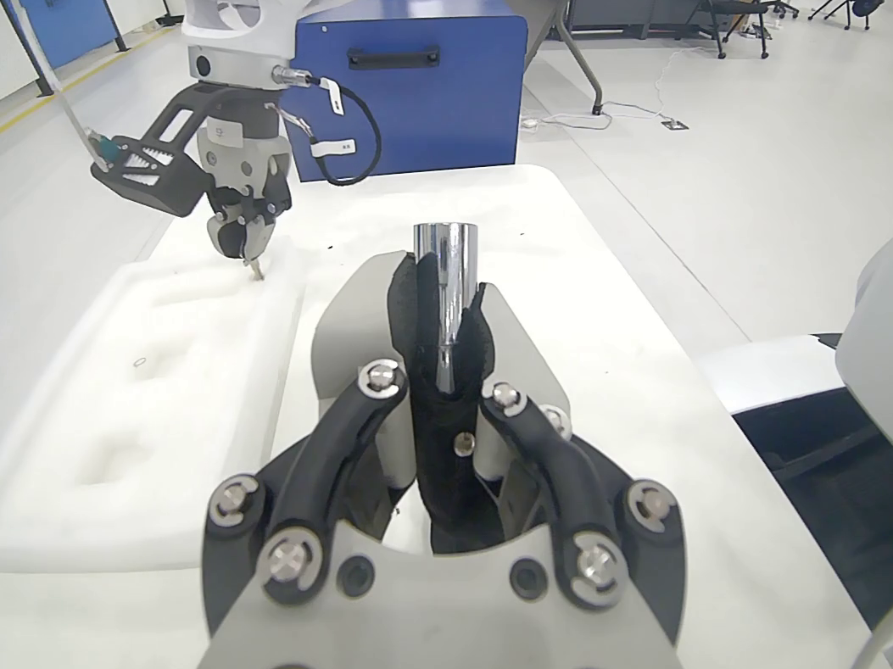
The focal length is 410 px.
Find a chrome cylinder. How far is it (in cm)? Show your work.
Position in the image: (446, 262)
Opposite edges: (445, 223), (445, 393)
Apparent span = 393 - 223 = 170 px
True span: about 4.9 cm
Depth = focal length * true span / apparent span = 410 * 4.9 / 170 = 11.8 cm
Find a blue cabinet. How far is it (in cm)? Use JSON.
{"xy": [426, 83], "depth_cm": 64.3}
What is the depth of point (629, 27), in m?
3.81
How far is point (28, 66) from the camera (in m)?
3.00
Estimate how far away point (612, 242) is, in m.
1.56
